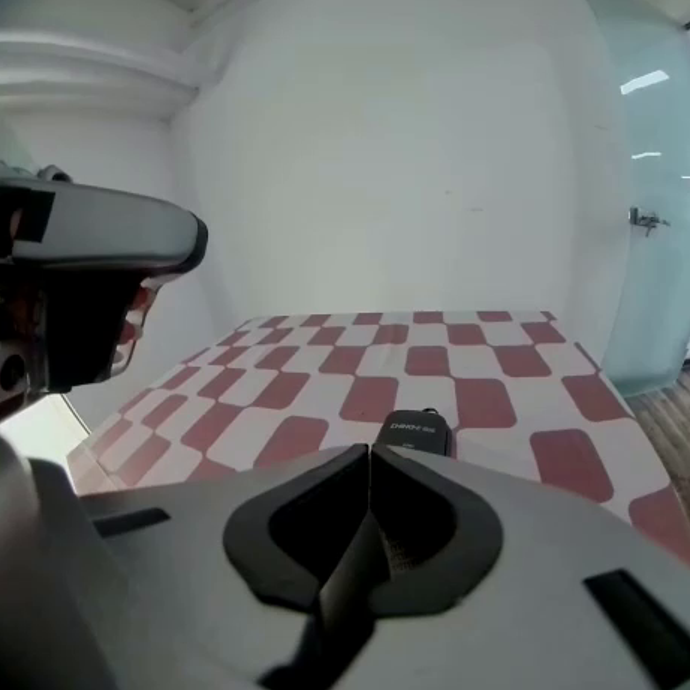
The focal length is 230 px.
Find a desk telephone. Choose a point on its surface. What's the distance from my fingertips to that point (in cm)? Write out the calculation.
Where the fingertips would meet: at (354, 437), depth ≈ 10.7 cm
Desk telephone: at (416, 431), depth ≈ 15.4 cm
Ahead = object depth − fingertip depth = 15.4 − 10.7 = 4.7 cm
Right of the fingertips ≈ 4.2 cm
Down from the fingertips ≈ 2.0 cm
Straight-line distance = √(ahead² + right² + down²) = √(4.7² + 4.2² + 2.0²) = 6.6 cm
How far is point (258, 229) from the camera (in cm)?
107.3
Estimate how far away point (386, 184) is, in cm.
86.4
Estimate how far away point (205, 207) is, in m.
1.069
